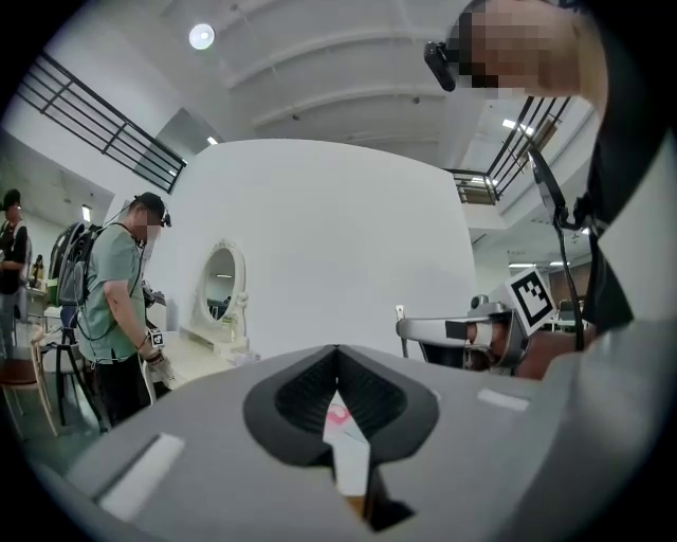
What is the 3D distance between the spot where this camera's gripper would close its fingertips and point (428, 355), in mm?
145

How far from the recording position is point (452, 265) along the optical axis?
770 millimetres

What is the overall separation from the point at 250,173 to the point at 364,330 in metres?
1.799

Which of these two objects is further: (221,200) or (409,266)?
(221,200)

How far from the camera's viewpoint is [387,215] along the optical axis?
3.028 ft

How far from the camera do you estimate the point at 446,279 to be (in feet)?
2.494

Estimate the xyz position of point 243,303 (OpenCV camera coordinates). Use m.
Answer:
(-0.657, 0.232, 1.006)

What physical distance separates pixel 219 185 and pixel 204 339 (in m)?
1.685

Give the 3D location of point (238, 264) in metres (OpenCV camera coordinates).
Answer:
(-0.730, -0.044, 1.058)

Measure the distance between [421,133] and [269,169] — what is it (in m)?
5.180

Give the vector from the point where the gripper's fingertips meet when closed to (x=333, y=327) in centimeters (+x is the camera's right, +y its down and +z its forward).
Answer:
(-3.3, 26.4, 73.8)

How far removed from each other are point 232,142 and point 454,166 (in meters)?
5.490

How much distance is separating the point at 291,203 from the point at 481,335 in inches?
49.49

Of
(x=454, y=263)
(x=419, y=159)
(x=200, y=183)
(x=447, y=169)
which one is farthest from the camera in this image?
(x=419, y=159)

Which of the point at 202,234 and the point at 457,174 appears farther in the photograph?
the point at 457,174

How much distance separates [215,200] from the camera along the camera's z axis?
56.89 inches

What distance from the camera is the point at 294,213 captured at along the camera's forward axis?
109.8 cm

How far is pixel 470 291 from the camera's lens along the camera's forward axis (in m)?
0.714

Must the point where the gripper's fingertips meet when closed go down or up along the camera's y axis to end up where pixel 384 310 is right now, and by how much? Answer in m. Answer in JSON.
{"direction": "down", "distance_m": 0.160}

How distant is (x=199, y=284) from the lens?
1.138 metres

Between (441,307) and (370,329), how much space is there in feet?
1.285

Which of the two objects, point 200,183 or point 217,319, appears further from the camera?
point 200,183

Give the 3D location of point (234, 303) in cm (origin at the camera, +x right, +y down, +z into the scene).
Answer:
(-71.7, 23.0, 97.7)

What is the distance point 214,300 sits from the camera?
1.177 m

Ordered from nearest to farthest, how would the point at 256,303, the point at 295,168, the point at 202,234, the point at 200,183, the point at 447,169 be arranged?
the point at 256,303
the point at 295,168
the point at 202,234
the point at 200,183
the point at 447,169

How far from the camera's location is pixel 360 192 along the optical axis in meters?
1.007

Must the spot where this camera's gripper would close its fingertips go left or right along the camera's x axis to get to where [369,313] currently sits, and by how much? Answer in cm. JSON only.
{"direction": "right", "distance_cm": 15.9}
